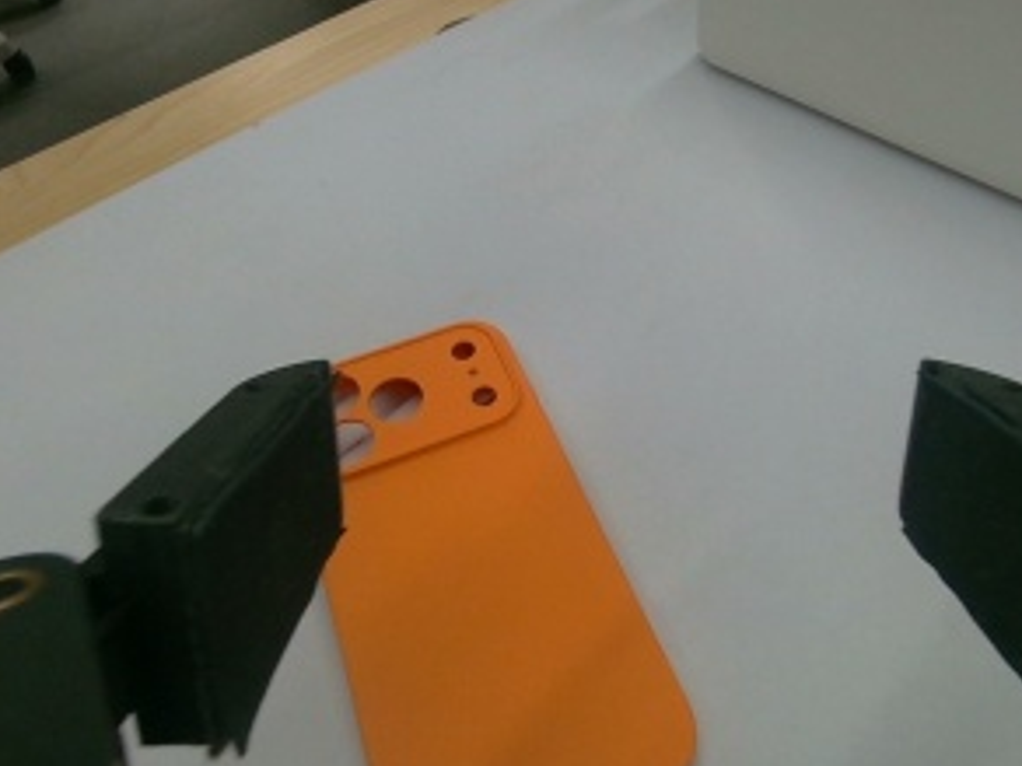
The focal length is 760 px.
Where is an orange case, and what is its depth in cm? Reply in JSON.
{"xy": [509, 669], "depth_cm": 18.8}
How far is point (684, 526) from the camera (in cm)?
22.0
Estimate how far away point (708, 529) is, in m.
0.219
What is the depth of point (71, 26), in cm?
170.3
